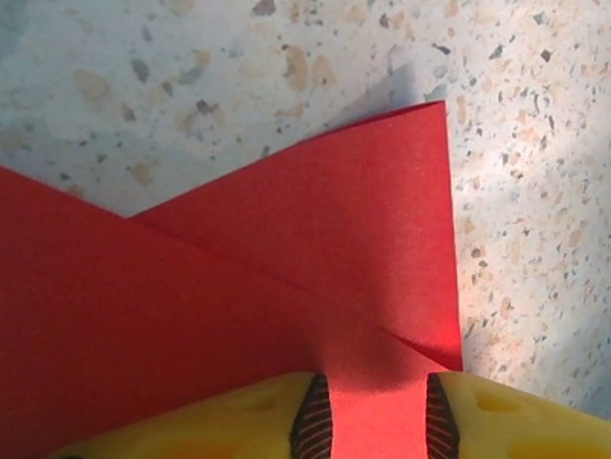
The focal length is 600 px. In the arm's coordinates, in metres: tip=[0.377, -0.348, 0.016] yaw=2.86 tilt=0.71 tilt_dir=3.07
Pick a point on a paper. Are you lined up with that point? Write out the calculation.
Paper: at (46, 322)
Going straight down, the gripper lands at: (356, 385)
Error right in the picture ≈ -0.041 m
Error up in the picture ≈ 0.028 m
Picture right, in the arm's axes = (cos(yaw), sin(yaw)) = (cos(2.86), sin(2.86)) = (-0.961, 0.278)
Picture up, in the arm's axes = (-sin(yaw), cos(yaw)) = (-0.278, -0.961)
Move = error right · picture right + error up · picture up = -0.041 · (-0.961, 0.278) + 0.028 · (-0.278, -0.961) = (0.032, -0.038) m
New position = tip + move = (0.377, -0.348) + (0.032, -0.038) = (0.409, -0.386) m
Distance to move = √(0.032² + (-0.038)²) = 0.050 m
Lined up (within 0.02 m)? 0.050 ≥ 0.02, so no
